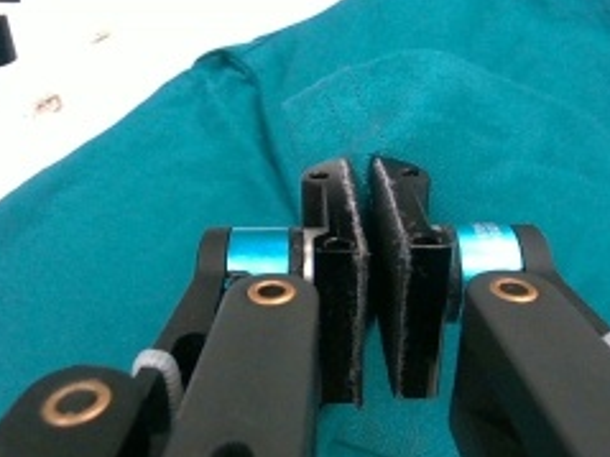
How distant is pixel x=317, y=269 from the shirt at x=606, y=123? Roughly is fine. Don't use digits.

Two hundred four millimetres

How distant is pixel x=223, y=335 from pixel x=228, y=26? Roughly is fine. Don't use digits.

Three hundred nine millimetres

How distant is pixel x=49, y=251 from pixel x=182, y=279? Roughly is fine. Don't use digits.

Sixty-nine millimetres

How distant is pixel x=493, y=254 from pixel x=39, y=402? Roughly is fine. Don't use digits.

Sixty-eight millimetres

By what amount is pixel x=49, y=251 deeper than pixel x=39, y=402? Roughly is fine. Don't use digits.

One hundred ninety-one millimetres

How far away does the shirt at x=606, y=123 sit from the point where this was shot? Roughly is fine. Don't use digits.

Two hundred forty millimetres

